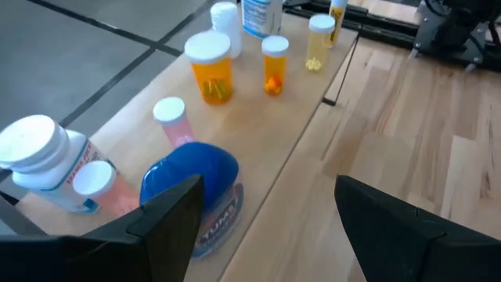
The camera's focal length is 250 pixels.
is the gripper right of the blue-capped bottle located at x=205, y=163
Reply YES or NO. YES
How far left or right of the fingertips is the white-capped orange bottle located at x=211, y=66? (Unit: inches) Left by 2.0in
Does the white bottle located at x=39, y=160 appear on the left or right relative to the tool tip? Left
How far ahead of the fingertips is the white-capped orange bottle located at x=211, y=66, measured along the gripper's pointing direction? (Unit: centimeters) Approximately 16.6cm
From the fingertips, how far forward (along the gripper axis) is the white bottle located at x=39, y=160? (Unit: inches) Approximately 2.2in
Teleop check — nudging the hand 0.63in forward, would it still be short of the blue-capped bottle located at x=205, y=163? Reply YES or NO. YES
